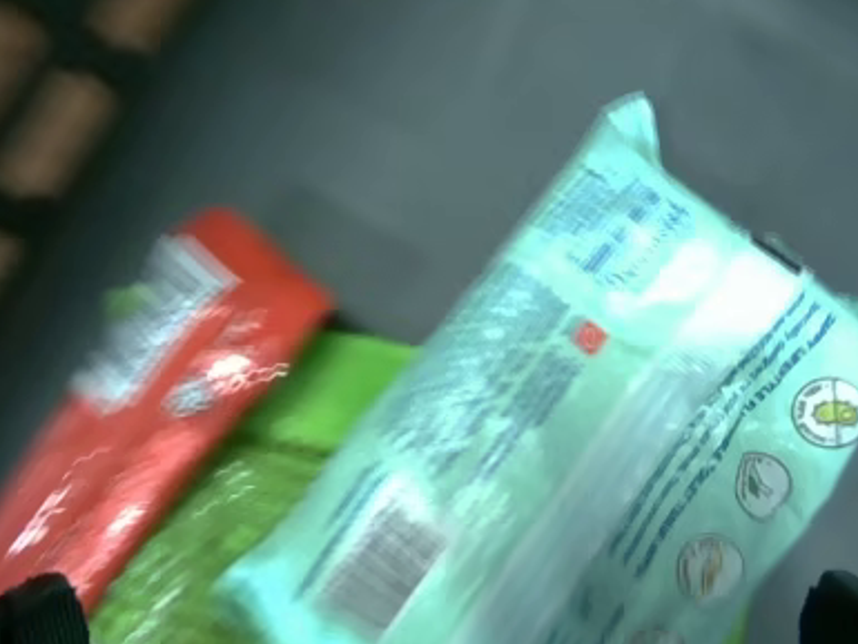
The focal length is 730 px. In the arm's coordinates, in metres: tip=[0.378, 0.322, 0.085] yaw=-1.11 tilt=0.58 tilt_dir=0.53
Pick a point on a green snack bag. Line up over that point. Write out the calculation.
Green snack bag: at (576, 480)
Where the gripper would land: (451, 565)
Offset right in the image ≈ 0.022 m
Offset up in the image ≈ 0.016 m
Image right, in the arm's axes = (cos(yaw), sin(yaw)) = (cos(-1.11), sin(-1.11)) = (0.445, -0.896)
Image up, in the arm's axes = (-sin(yaw), cos(yaw)) = (0.896, 0.445)
Move = offset right × image right + offset up × image up = 0.022 × (0.445, -0.896) + 0.016 × (0.896, 0.445) = (0.024, -0.013) m
Target = tip + move = (0.378, 0.322) + (0.024, -0.013) = (0.402, 0.309) m
Length of the move = √(0.024² + (-0.013)²) = 0.027 m
Lined up before moving (within 0.02 m)? 0.027 ≥ 0.02, so no
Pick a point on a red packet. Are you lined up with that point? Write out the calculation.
Red packet: at (190, 357)
Where the gripper would land: (451, 565)
Offset right in the image ≈ -0.051 m
Offset up in the image ≈ 0.037 m
Image right, in the arm's axes = (cos(yaw), sin(yaw)) = (cos(-1.11), sin(-1.11)) = (0.445, -0.896)
Image up, in the arm's axes = (-sin(yaw), cos(yaw)) = (0.896, 0.445)
Move = offset right × image right + offset up × image up = -0.051 × (0.445, -0.896) + 0.037 × (0.896, 0.445) = (0.010, 0.062) m
Target = tip + move = (0.378, 0.322) + (0.010, 0.062) = (0.388, 0.384) m
Length of the move = √(0.010² + 0.062²) = 0.063 m
Lined up (within 0.02 m)? 0.063 ≥ 0.02, so no
